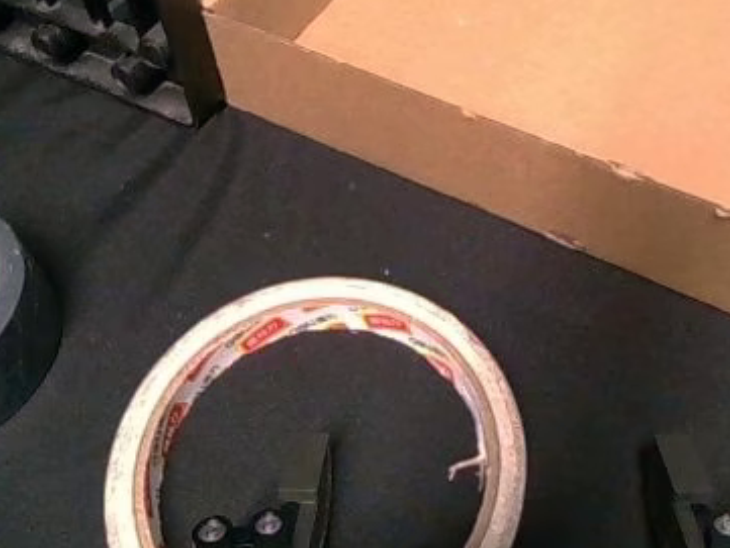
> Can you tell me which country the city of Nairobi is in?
Kenya
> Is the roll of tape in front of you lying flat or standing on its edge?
Lying flat
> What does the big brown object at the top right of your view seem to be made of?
Cardboard
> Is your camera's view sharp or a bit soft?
A bit soft and grainy
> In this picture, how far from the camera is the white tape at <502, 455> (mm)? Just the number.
182
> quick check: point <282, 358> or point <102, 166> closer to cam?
point <282, 358>
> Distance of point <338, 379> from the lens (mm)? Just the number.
203
